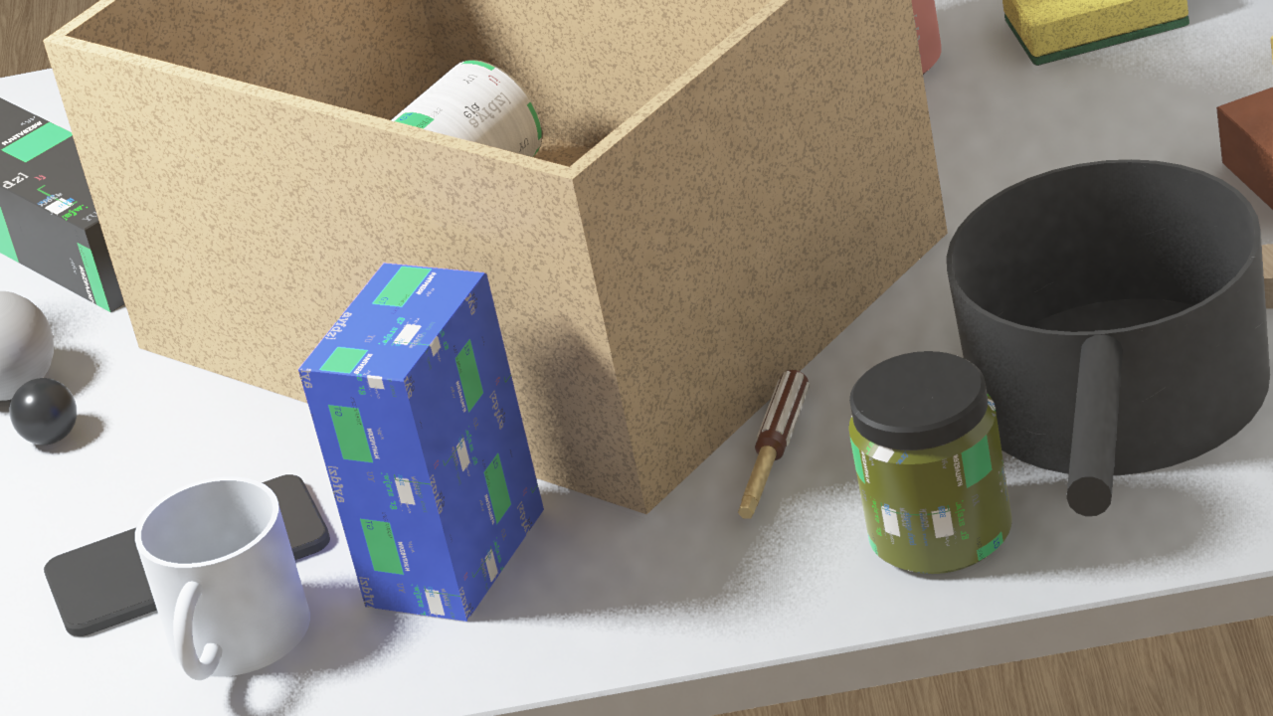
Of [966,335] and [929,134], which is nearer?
[966,335]

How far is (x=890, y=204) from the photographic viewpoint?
2.14 m

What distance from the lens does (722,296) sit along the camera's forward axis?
79.68 inches

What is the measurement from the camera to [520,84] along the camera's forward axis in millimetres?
2351

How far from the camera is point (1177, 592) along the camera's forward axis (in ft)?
6.18

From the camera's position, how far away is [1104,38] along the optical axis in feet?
7.66

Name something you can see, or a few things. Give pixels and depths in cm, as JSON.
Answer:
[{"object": "screwdriver", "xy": [775, 435], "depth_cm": 202.8}, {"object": "ball", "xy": [43, 411], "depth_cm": 215.4}]

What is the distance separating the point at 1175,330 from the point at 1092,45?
0.45 metres

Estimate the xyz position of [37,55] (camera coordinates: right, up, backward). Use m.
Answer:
(-0.739, 0.374, -4.516)

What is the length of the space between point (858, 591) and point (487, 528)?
206 mm

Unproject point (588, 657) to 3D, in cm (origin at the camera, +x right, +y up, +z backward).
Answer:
(-2.5, -15.7, -192.2)

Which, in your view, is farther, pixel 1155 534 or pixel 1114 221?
pixel 1114 221

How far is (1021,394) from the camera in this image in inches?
77.23

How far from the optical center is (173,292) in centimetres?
219.0

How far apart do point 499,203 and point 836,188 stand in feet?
0.78

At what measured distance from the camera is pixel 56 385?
2.17 meters

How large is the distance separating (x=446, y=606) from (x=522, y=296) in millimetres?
171

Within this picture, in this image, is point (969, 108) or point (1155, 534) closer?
point (1155, 534)
